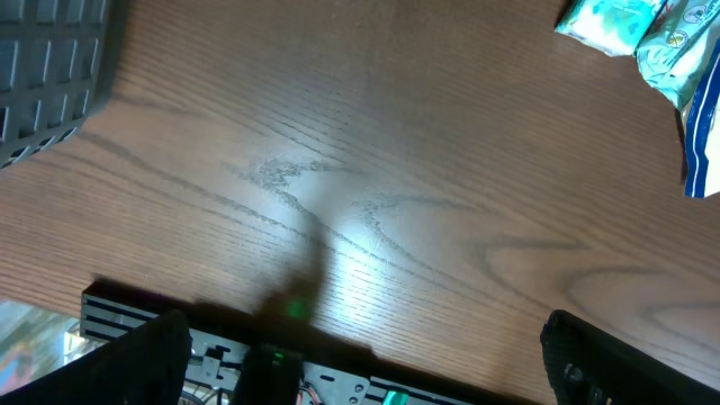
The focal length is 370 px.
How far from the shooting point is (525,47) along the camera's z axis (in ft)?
0.914

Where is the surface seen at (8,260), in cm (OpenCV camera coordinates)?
(-36.7, 5.9, 37.4)

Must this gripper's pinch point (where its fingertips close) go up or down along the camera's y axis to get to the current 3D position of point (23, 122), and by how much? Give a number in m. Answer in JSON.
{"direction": "up", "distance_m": 0.081}

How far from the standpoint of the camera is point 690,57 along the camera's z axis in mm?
245

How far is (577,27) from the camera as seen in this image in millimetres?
250

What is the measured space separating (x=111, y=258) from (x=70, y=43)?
0.742 feet

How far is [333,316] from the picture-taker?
38.7 centimetres

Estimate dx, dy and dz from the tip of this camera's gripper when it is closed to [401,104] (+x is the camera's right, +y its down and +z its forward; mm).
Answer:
(32, -115, 204)

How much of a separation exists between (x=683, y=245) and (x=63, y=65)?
51.5 cm

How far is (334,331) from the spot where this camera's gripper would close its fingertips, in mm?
318

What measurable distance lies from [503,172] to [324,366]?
26.3 cm

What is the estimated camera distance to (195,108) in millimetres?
306

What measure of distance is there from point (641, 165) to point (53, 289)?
0.590 meters

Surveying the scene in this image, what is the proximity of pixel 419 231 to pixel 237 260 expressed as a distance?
0.593ft

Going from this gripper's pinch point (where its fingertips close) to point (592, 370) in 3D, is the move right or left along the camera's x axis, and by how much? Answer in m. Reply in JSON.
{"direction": "right", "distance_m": 0.046}

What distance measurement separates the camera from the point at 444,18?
0.273 m

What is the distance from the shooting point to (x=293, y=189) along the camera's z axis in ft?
1.088

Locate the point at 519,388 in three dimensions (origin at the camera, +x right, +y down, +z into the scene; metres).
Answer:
(0.180, 0.214, 0.417)

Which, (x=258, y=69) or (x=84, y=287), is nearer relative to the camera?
(x=258, y=69)

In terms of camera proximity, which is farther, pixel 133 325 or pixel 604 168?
pixel 133 325

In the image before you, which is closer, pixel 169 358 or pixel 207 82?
pixel 169 358

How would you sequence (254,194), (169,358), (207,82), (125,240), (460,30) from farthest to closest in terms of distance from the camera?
(125,240), (254,194), (207,82), (460,30), (169,358)

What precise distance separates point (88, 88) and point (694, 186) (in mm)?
470

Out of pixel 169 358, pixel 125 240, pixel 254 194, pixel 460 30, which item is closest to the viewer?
pixel 169 358

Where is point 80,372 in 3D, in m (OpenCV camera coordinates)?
(-0.051, 0.031, 0.065)

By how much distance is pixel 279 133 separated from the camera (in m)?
0.312

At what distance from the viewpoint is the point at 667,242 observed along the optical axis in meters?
0.338
